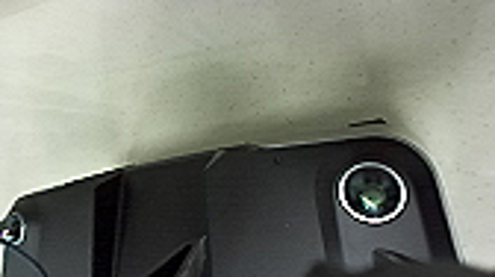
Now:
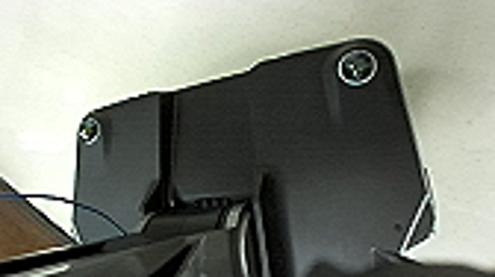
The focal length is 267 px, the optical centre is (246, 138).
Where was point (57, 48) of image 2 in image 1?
[30, 81]
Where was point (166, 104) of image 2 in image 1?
[108, 192]
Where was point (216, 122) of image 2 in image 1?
[170, 228]
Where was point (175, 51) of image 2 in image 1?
[151, 90]
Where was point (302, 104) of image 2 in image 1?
[281, 239]
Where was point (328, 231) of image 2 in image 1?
out of view
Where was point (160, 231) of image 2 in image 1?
out of view
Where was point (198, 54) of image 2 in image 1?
[177, 95]
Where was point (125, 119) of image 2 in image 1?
[57, 212]
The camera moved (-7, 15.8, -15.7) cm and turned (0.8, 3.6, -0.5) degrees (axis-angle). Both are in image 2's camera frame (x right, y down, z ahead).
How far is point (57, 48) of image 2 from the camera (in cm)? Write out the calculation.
In image 1: (30, 81)
Lens distortion: small
Without the rotation = (30, 81) rotated by (-0.8, -3.6, 0.5) degrees = (2, 80)
Disparity in x = 2 − 57 = -55 px
Pixels from centre = 2 − 246 = -244 px
Depth = (focal length × move right − pixels from centre × move ahead) ÷ disparity = (267 × (-7) − (-244) × (-15.7)) ÷ (-55) = (-1869 − 3830.8) ÷ (-55) = -5699.8 ÷ (-55) = 103.6 cm
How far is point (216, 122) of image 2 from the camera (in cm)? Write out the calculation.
In image 1: (170, 228)
Lens distortion: small
Without the rotation = (170, 228) rotated by (-0.8, -3.6, 0.5) degrees = (150, 233)
Disparity in y = 233 − 122 = 111 px
Pixels from centre = 233 − 138 = 95 px
Depth = (focal length × move down − pixels from centre × move ahead) ÷ disparity = (267 × 15.8 − 95 × (-15.7)) ÷ 111 = (4218.6 − (-1491.5)) ÷ 111 = 5710.1 ÷ 111 = 51.4 cm
